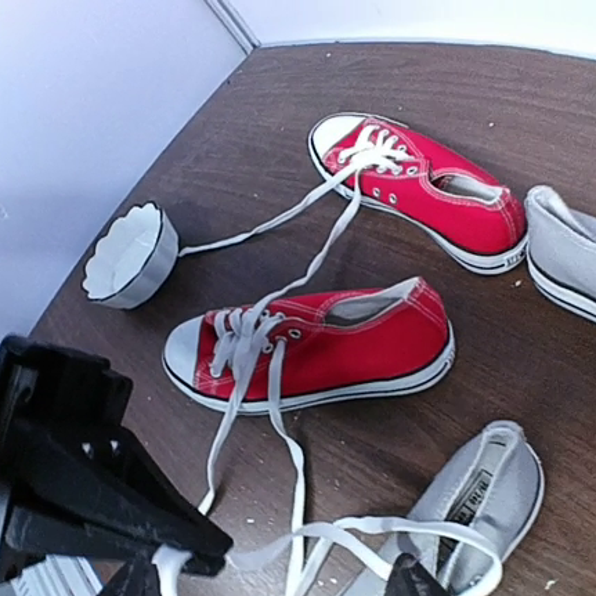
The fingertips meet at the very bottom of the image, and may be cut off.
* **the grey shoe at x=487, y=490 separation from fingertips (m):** 0.16
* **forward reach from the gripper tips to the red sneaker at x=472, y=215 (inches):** 9
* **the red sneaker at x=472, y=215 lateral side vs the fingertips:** right
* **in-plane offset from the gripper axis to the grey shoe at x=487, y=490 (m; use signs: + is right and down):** [0.11, 0.07]
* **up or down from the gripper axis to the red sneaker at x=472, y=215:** up
